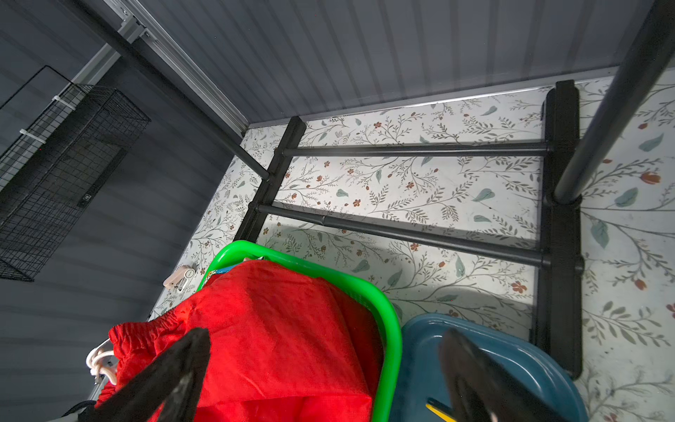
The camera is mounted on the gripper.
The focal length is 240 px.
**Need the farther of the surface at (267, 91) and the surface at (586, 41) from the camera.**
surface at (267, 91)

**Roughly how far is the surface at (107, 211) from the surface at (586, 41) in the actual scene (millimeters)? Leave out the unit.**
1033

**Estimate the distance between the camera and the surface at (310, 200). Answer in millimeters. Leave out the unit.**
548

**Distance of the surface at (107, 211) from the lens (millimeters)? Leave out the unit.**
607

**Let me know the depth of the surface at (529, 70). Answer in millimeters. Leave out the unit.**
431

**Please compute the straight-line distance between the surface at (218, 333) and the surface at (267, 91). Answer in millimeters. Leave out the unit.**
667

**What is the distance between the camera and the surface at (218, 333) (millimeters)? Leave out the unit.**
223

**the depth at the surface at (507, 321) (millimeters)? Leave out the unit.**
295

